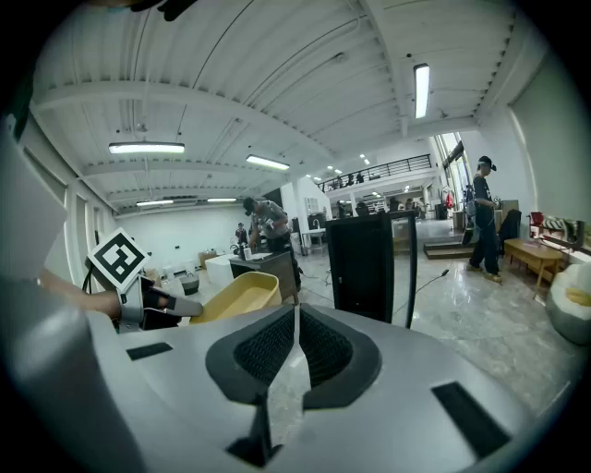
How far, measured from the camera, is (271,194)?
544.6cm

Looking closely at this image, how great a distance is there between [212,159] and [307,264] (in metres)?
3.434

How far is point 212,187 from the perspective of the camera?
4.337m

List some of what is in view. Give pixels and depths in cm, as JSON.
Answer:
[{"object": "container", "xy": [235, 295], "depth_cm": 28.1}, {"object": "fridge", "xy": [368, 263], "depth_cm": 90.9}]

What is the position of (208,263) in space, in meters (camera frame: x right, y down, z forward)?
(-2.155, 0.665, 3.060)

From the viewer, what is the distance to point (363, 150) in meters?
3.067

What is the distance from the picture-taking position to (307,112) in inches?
74.04

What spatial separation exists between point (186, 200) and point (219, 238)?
1.940 m

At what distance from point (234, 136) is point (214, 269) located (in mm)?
2739

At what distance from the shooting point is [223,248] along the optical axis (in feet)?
17.717

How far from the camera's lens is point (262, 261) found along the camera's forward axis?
1.430 meters

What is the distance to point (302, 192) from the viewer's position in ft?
15.828

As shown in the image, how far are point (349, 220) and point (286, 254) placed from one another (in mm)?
1024

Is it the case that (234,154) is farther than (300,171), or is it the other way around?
(300,171)

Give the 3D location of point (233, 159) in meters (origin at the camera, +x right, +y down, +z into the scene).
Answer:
(-1.515, -1.851, 2.939)

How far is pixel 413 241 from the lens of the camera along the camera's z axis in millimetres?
831

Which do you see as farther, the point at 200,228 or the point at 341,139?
the point at 200,228

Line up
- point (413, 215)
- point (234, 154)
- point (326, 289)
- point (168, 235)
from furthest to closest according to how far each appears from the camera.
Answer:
1. point (168, 235)
2. point (234, 154)
3. point (326, 289)
4. point (413, 215)
